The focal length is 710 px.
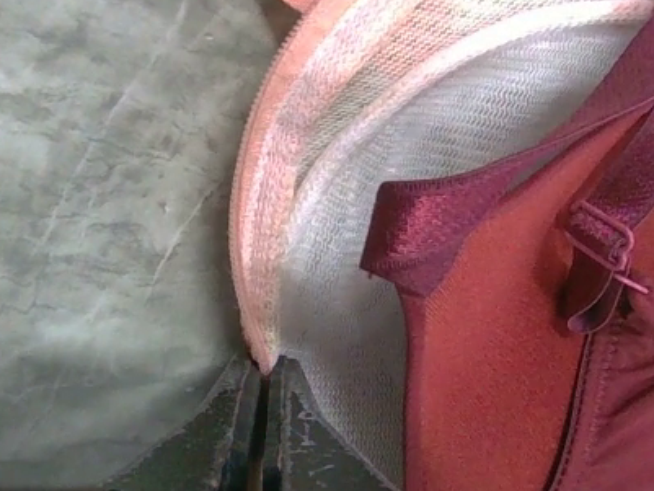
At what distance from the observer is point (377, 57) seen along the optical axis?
0.455ft

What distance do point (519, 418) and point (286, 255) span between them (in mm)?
66

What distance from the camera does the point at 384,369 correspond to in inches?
6.21

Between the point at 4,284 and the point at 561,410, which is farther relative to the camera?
the point at 561,410

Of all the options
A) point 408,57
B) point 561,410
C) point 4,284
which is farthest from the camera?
point 561,410

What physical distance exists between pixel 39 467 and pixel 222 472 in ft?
0.22

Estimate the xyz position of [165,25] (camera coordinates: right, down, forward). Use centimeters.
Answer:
(-3.0, -4.0, 13.0)

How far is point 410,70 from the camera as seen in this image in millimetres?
143

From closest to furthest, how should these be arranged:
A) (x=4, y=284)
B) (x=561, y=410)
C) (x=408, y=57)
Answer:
(x=4, y=284) → (x=408, y=57) → (x=561, y=410)

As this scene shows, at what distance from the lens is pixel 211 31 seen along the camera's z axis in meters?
0.14

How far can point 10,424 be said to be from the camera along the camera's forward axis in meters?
0.13

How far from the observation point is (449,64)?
5.73 inches

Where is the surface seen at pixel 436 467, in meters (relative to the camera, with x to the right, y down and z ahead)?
(0.024, 0.048, 0.151)

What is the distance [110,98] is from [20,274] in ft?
0.12

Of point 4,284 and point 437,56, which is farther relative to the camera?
point 437,56

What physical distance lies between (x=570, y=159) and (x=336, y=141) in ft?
0.16

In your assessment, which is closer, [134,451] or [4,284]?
[4,284]

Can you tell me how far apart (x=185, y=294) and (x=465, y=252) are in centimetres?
5.8

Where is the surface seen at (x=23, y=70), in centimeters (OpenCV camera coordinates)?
(-5.1, -2.9, 11.7)

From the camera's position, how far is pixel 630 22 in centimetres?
16.3

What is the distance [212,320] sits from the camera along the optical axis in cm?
14.7

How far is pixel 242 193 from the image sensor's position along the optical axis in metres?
0.13
